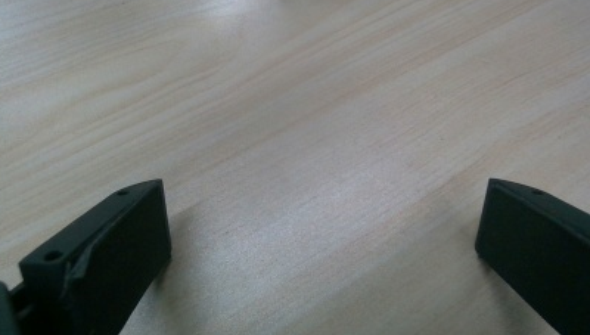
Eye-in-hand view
- Which is further into the scene, the point at <6, 244> or the point at <89, 49>?
= point at <89, 49>
- Which one is more in the foreground, the point at <273, 292> or the point at <373, 89>?
= point at <273, 292>
- What's the camera depth reading for the point at <140, 112>? (in mm) Just the number.
= 123
